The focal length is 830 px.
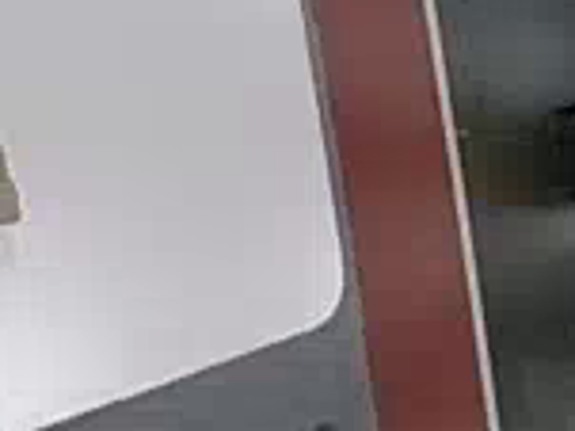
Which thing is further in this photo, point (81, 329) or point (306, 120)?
point (306, 120)

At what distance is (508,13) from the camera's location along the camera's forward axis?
386.0 centimetres

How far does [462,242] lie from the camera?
2.941 m

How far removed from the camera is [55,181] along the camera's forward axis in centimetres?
33.4

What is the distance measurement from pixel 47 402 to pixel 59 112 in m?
0.117

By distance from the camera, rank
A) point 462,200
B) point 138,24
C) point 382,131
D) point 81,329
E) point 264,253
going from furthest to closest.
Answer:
point 462,200
point 382,131
point 264,253
point 138,24
point 81,329

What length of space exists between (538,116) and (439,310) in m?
1.775

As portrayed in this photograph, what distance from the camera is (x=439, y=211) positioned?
9.249ft

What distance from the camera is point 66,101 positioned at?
346 mm

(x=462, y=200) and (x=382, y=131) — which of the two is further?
(x=462, y=200)

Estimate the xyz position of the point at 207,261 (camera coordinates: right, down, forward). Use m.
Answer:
(-0.040, 0.023, 0.410)

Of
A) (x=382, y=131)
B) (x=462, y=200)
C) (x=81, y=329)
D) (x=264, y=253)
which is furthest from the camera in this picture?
(x=462, y=200)

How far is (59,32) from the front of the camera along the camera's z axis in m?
0.347

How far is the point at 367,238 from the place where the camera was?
91.40 inches

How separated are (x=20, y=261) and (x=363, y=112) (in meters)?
2.150

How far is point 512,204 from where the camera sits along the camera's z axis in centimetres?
350.5

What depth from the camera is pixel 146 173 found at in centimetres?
38.1

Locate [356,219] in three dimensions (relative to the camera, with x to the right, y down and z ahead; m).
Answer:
(0.185, 0.011, 2.276)

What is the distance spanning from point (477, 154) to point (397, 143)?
30.02 inches

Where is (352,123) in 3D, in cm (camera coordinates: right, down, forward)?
(18.0, -25.7, 234.3)

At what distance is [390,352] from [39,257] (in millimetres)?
2096

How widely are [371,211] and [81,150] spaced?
2.038 metres

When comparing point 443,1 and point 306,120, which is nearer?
point 306,120
